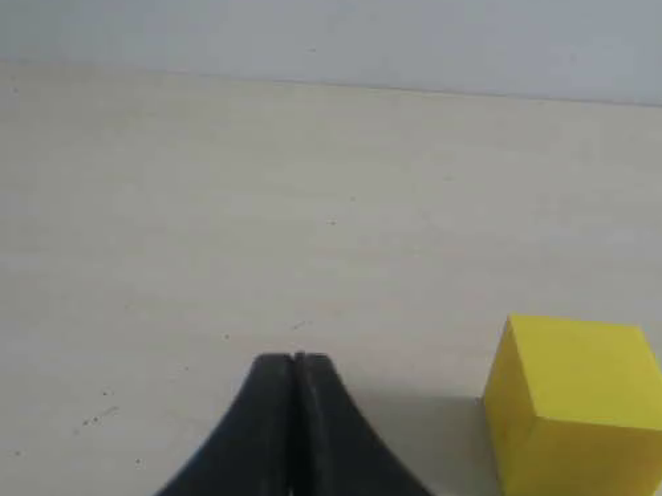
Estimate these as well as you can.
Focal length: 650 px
depth from camera for the spot at pixel <320, 36>
Use centimeters. Leave out the unit.
Answer: 62
How far is the spot at pixel <239, 169> from where the picture was taken in centimeters? Leave out the unit.
Answer: 51
What depth would a depth sensor at the camera report for the spot at pixel <43, 228> in centimeters? Leave out the unit.
Answer: 43
Estimate how far from the lens the spot at pixel <301, 238> is. Use centimeters. Leave out the unit.
Answer: 44
Under 39 cm from the camera, the spot at pixel <281, 190>?
Answer: No.
